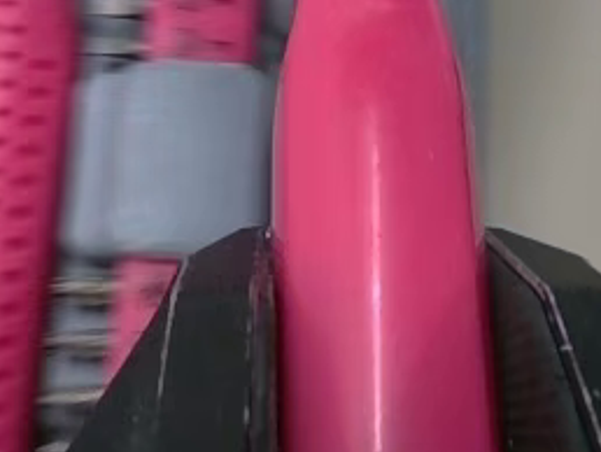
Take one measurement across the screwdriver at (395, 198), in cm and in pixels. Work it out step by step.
Physical span: about 2.0 cm
Opposite edges: (272, 201), (475, 197)
Span in pixels = sqrt((475 - 272)^2 + (201 - 197)^2) = 203 px
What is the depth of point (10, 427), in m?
0.121
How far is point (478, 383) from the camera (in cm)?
8.0
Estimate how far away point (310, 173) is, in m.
0.090
